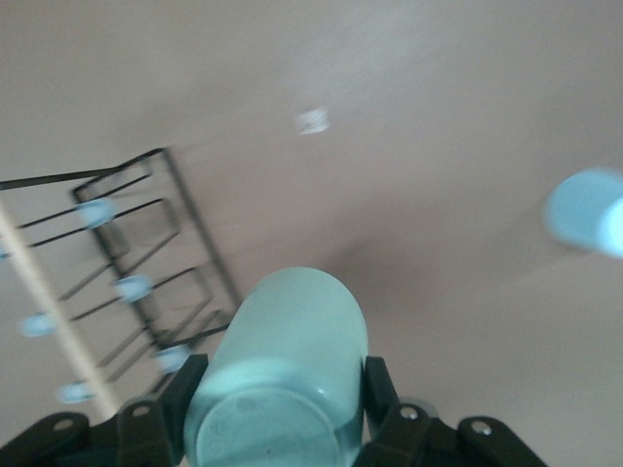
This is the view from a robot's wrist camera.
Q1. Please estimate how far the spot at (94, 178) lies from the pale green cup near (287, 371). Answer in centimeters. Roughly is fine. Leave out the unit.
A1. 42

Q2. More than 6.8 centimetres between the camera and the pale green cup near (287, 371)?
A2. Yes.

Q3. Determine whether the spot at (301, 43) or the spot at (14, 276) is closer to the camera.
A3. spot at (301, 43)

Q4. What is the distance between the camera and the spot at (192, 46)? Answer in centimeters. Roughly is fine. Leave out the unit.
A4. 40

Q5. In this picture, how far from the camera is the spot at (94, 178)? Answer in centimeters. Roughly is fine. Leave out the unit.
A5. 44

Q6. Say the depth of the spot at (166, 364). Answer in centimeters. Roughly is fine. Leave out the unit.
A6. 42

